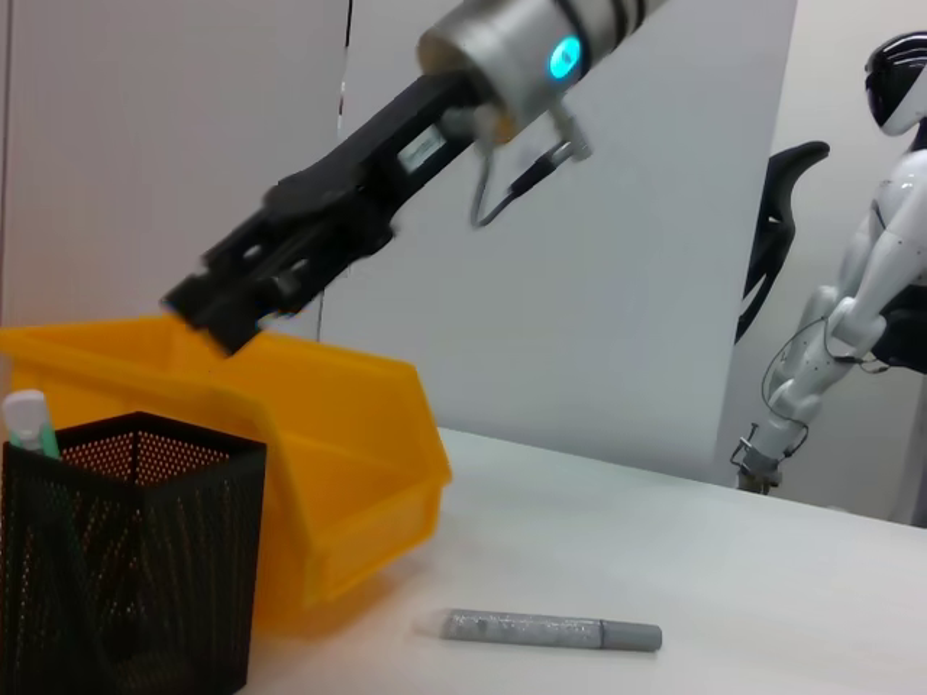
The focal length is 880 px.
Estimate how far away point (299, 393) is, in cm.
54.9
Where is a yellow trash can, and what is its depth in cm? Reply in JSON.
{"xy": [348, 464], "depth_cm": 53.4}
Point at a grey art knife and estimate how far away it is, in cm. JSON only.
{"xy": [551, 632], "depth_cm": 45.4}
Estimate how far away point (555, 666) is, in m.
0.437
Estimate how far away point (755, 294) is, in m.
2.208
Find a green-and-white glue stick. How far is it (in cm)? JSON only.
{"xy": [29, 420], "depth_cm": 33.8}
